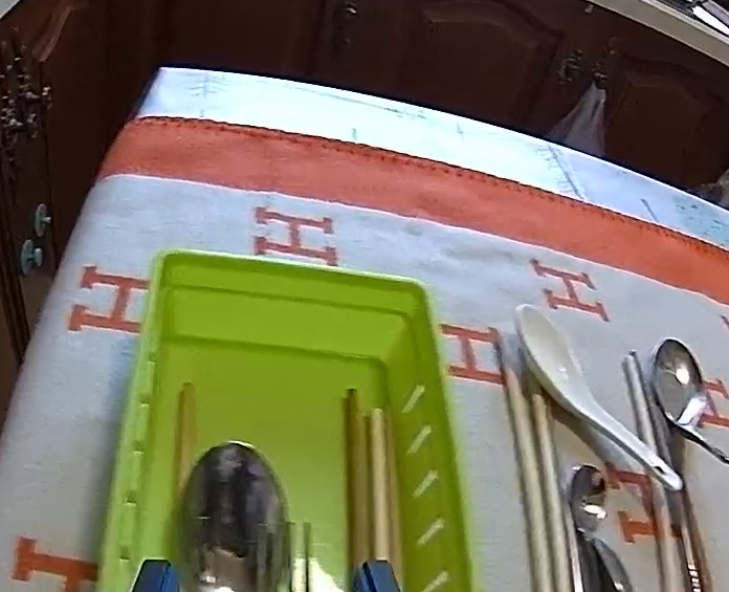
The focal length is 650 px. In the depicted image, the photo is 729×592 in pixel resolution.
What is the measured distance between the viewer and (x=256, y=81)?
0.512 meters

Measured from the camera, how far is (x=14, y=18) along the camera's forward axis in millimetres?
454

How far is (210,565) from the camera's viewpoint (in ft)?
0.644

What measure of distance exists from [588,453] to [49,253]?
613 mm

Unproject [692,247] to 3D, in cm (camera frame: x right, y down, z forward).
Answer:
(28.5, -5.3, 50.7)

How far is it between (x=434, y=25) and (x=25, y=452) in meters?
0.869

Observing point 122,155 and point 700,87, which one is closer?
point 122,155

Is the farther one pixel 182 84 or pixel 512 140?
pixel 512 140

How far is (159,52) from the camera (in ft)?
2.926

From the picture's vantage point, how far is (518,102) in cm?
100.9

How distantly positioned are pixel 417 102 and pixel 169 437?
2.810 ft

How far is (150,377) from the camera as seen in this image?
0.769ft

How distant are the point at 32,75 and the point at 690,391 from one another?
1.989 ft

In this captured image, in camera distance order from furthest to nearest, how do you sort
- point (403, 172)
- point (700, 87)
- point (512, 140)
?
point (700, 87) > point (512, 140) > point (403, 172)

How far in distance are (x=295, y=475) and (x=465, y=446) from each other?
0.272 ft

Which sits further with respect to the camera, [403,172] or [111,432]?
[403,172]

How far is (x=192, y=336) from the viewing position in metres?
0.284

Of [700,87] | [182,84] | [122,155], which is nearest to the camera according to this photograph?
[122,155]

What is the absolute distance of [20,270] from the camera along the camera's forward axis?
587mm

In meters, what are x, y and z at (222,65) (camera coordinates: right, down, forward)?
(-0.200, -0.355, 0.919)

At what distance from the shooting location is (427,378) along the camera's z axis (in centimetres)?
26.0

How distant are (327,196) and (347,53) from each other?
2.004 feet

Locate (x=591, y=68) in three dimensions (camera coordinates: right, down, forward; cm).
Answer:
(37.7, -38.1, 97.0)
